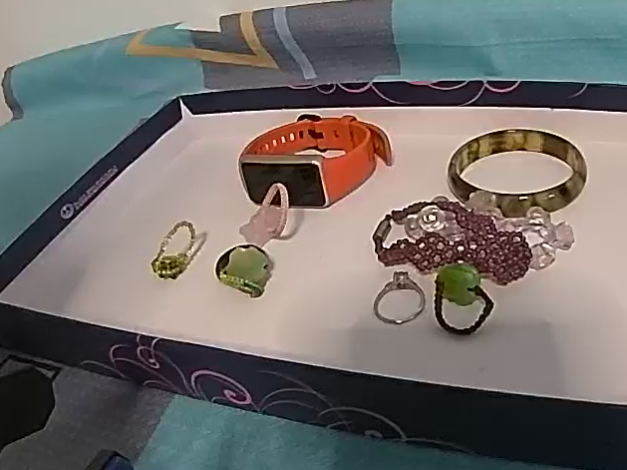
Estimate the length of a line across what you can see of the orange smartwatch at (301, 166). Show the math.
True size ~ 7.1 cm
Edge pixels: (247, 193), (381, 128)
Size in the image = sqrt((381 - 247)**2 + (193 - 128)**2) = 149 px
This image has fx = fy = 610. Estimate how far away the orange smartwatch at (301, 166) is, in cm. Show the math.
Distance = focal length * true size / size in the image = 610 * 7.1 / 149 = 29.1 cm
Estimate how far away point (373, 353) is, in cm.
20.5
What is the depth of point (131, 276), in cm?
26.4
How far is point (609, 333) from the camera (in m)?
0.192
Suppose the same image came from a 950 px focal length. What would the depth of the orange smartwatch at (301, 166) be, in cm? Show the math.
Distance = focal length * true size / size in the image = 950 * 7.1 / 149 = 45.3 cm
